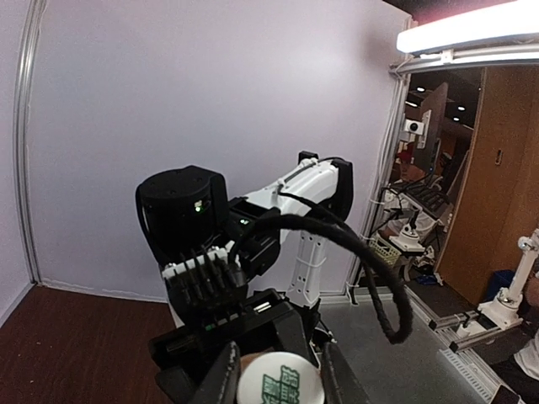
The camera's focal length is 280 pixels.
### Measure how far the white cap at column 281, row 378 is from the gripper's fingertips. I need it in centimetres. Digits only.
1.7

